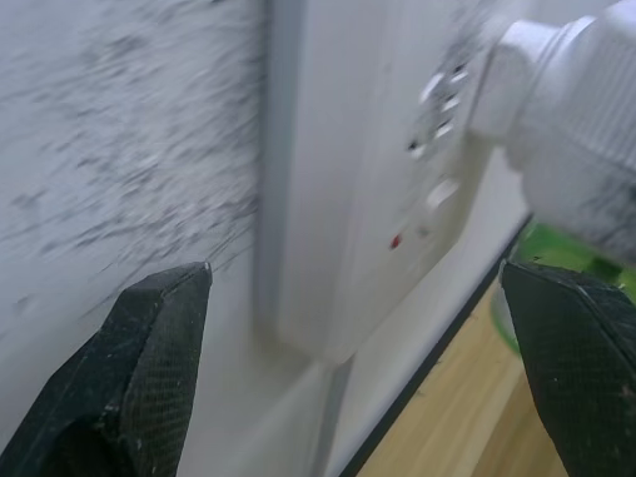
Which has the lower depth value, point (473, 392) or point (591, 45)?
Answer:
Should be point (591, 45).
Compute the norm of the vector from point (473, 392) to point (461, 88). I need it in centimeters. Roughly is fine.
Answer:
Best guess: 28 cm.
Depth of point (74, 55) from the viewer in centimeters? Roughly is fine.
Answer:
Estimated at 7 cm.
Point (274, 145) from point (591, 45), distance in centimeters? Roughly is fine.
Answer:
roughly 6 cm
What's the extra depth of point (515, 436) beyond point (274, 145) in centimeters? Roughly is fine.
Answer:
Around 22 cm, I think.
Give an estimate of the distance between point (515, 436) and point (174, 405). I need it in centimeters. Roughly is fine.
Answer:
They're about 30 cm apart.
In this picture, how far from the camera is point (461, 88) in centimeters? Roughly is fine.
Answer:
It's roughly 11 cm from the lens.
